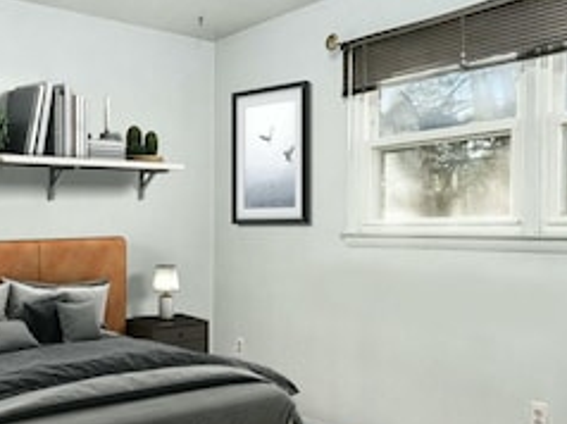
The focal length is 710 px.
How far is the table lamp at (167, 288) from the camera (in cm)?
470.9
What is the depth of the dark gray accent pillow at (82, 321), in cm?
390.2
